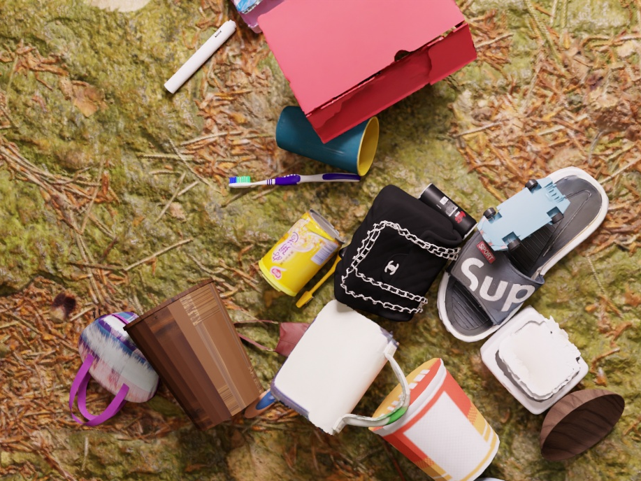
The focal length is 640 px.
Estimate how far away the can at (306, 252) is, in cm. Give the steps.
Edge pixels: (329, 223), (271, 285)
Real span: about 11.4 cm
Span in the image = sqrt((329 - 271)^2 + (285 - 223)^2) = 85 px
Distance from the camera = focal length * real span / span in the image = 640 * 11.4 / 85 = 85.8 cm
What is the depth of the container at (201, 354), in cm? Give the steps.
Edge pixels: (166, 300), (231, 417)
Real span: about 17.9 cm
Span in the image = sqrt((231 - 166)^2 + (417 - 300)^2) = 134 px
Distance from the camera = focal length * real span / span in the image = 640 * 17.9 / 134 = 85.5 cm
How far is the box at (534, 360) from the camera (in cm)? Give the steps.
Edge pixels: (504, 325), (566, 394)
Real span: about 11.4 cm
Span in the image = sqrt((566 - 504)^2 + (394 - 325)^2) = 93 px
Distance from the camera = focal length * real span / span in the image = 640 * 11.4 / 93 = 78.5 cm
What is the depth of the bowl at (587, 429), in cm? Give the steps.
Edge pixels: (541, 449), (623, 398)
Real span: about 11.8 cm
Span in the image = sqrt((623 - 541)^2 + (449 - 398)^2) = 97 px
Distance from the camera = focal length * real span / span in the image = 640 * 11.8 / 97 = 77.9 cm
